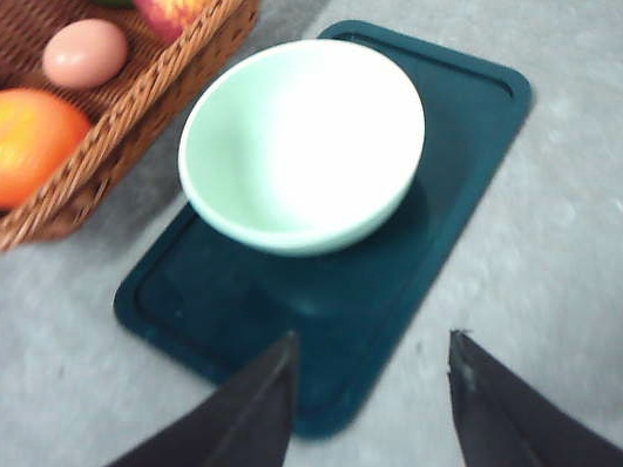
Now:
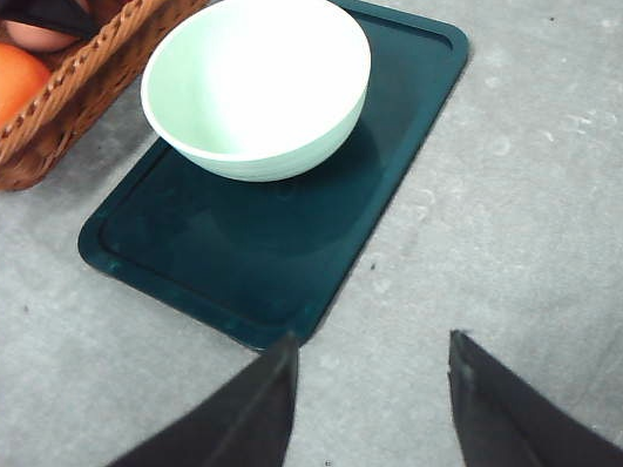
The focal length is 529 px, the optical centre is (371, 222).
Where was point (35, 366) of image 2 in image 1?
[70, 438]
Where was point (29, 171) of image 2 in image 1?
[66, 223]
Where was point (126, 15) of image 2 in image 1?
[164, 64]
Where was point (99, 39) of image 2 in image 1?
[136, 90]
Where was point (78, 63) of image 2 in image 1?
[113, 119]
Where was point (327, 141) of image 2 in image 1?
[375, 219]
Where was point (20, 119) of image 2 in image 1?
[54, 183]
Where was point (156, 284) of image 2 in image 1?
[192, 357]
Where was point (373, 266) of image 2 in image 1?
[420, 349]
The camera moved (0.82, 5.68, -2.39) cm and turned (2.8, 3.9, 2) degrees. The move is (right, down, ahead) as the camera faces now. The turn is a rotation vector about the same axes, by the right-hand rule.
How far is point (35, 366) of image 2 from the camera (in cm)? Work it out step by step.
Same point in image 1: (70, 438)
Lens distortion: small
With the camera's turn undone = (70, 438) rotated by (-2.8, -3.9, -2) degrees = (22, 491)
Shift in y = 491 - 366 = 125 px
Pixels from centre = 491 - 222 = 269 px
Depth = (focal length * move down - pixels from centre * move ahead) / shift = (529 * 5.68 - 269 * (-2.39)) / 125 = (3004.72 - (-642.91)) / 125 = 3647.63 / 125 = 29.2 cm
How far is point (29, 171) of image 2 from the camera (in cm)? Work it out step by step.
Same point in image 1: (66, 223)
Lens distortion: small
With the camera's turn undone = (66, 223) rotated by (-2.8, -3.9, -2) degrees = (16, 261)
Shift in y = 261 - 171 = 90 px
Pixels from centre = 261 - 222 = 39 px
Depth = (focal length * move down - pixels from centre * move ahead) / shift = (529 * 5.68 - 39 * (-2.39)) / 90 = (3004.72 - (-93.21)) / 90 = 3097.93 / 90 = 34.4 cm
